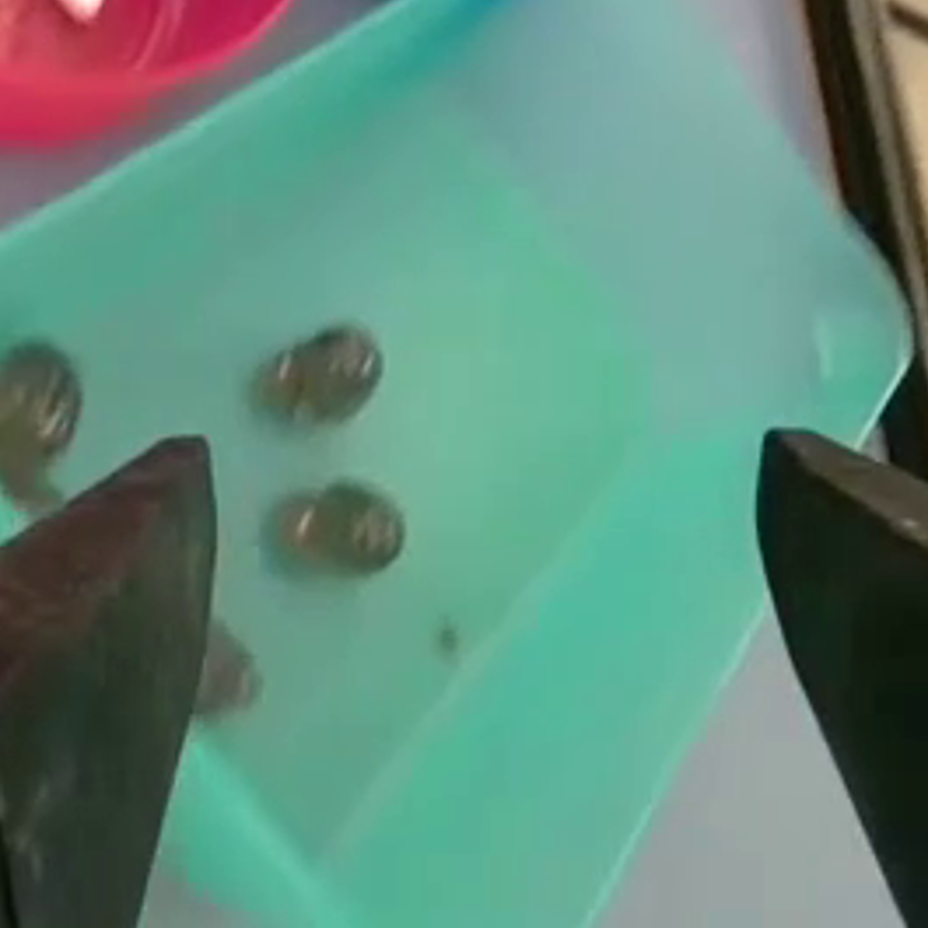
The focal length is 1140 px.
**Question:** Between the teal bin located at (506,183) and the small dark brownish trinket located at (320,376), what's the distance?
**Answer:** 9cm

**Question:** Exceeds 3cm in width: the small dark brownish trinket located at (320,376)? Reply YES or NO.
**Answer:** NO

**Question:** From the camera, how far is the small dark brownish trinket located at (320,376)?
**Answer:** 23cm

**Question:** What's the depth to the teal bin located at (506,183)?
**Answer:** 29cm

